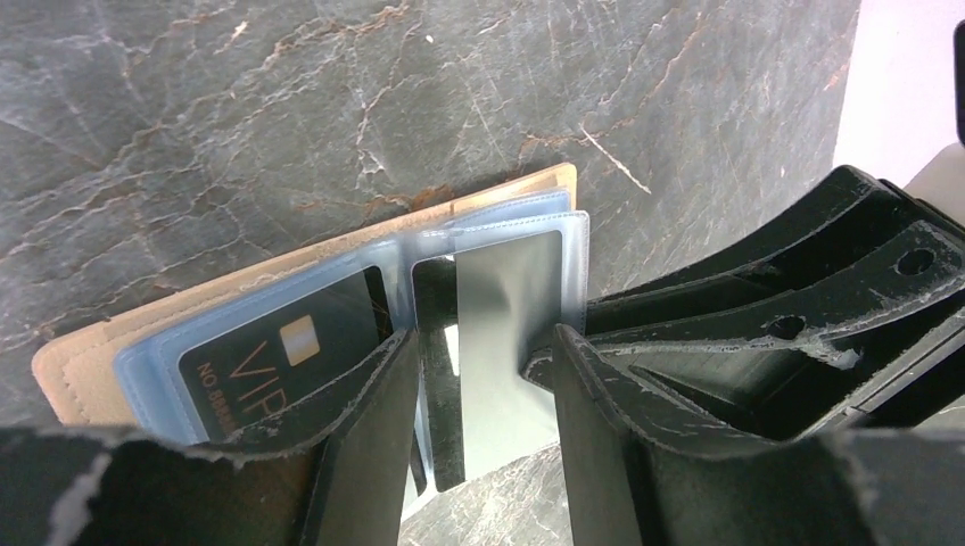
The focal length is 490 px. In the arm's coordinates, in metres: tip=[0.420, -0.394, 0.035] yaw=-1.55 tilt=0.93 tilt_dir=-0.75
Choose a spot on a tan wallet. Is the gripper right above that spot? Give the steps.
Tan wallet: at (75, 358)
Where the gripper would land: (464, 327)
Offset right in the image ≈ -0.093 m
Offset up in the image ≈ 0.016 m (measured in the arm's xy plane; from this camera angle, the point appears below the landing spot)
Image right, in the arm's axes = (cos(yaw), sin(yaw)) = (cos(-1.55), sin(-1.55)) = (0.021, -1.000)
Image up, in the arm's axes = (-sin(yaw), cos(yaw)) = (1.000, 0.021)
Move = offset right · image right + offset up · image up = -0.093 · (0.021, -1.000) + 0.016 · (1.000, 0.021) = (0.014, 0.093) m
New position = tip + move = (0.420, -0.394) + (0.014, 0.093) = (0.434, -0.301) m
Distance to move = √(0.014² + 0.093²) = 0.094 m
Lined up (within 0.02 m)? 0.094 ≥ 0.02, so no
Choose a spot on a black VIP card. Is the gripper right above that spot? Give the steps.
Black VIP card: at (266, 364)
Where the gripper would land: (464, 327)
Offset right in the image ≈ -0.059 m
Offset up in the image ≈ 0.006 m (measured in the arm's xy plane; from this camera angle, the point appears below the landing spot)
Image right, in the arm's axes = (cos(yaw), sin(yaw)) = (cos(-1.55), sin(-1.55)) = (0.021, -1.000)
Image up, in the arm's axes = (-sin(yaw), cos(yaw)) = (1.000, 0.021)
Move = offset right · image right + offset up · image up = -0.059 · (0.021, -1.000) + 0.006 · (1.000, 0.021) = (0.005, 0.059) m
New position = tip + move = (0.420, -0.394) + (0.005, 0.059) = (0.425, -0.335) m
Distance to move = √(0.005² + 0.059²) = 0.059 m
Lined up (within 0.02 m)? 0.059 ≥ 0.02, so no
